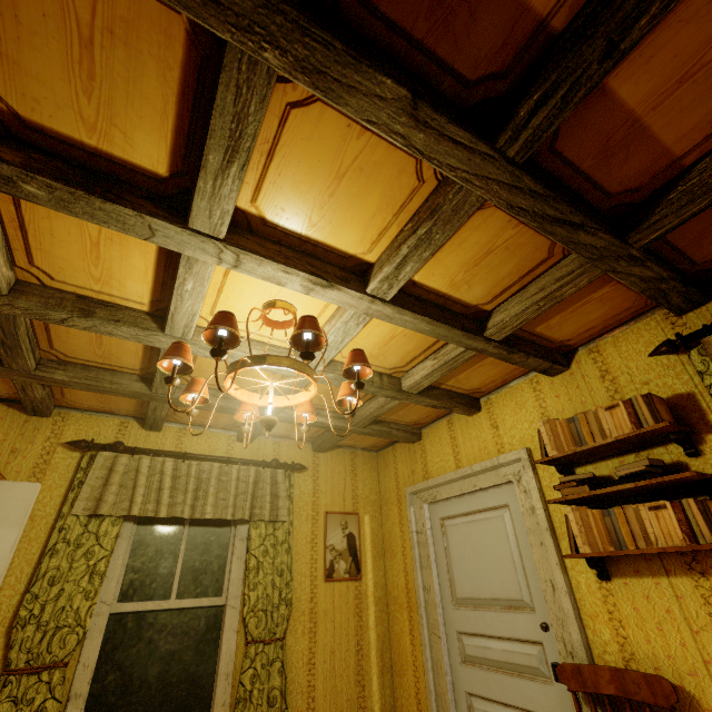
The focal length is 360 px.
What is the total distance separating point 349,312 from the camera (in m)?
1.96

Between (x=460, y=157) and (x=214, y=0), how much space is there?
0.82m

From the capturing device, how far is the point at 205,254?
5.13 feet

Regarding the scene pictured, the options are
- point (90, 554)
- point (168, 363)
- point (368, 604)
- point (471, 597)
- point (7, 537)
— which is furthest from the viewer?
point (368, 604)

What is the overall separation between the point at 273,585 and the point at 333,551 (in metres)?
0.71

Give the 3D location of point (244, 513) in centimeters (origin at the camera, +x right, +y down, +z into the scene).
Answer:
(-101, 142, 321)

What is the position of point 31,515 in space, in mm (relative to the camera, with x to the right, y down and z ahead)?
(-2414, 1189, 2650)

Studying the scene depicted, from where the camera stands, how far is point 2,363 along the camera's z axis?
7.58 feet

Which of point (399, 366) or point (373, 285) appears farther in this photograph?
point (399, 366)

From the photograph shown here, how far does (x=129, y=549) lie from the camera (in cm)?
291

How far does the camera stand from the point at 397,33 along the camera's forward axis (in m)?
1.05

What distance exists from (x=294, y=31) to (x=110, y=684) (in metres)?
3.91

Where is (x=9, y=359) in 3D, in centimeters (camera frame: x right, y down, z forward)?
(-218, 2, 223)

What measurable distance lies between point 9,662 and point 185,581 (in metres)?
1.07

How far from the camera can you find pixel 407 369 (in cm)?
277

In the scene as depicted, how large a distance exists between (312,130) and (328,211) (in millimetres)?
335

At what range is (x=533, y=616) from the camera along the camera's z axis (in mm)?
2459

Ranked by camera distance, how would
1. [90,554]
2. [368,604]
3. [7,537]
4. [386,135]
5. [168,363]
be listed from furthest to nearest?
1. [368,604]
2. [90,554]
3. [7,537]
4. [168,363]
5. [386,135]

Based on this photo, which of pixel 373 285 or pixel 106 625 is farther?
pixel 106 625

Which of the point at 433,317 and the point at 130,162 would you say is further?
the point at 433,317

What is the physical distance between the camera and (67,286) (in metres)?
1.87

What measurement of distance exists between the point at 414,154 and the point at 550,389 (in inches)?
84.9

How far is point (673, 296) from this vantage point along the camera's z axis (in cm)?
194
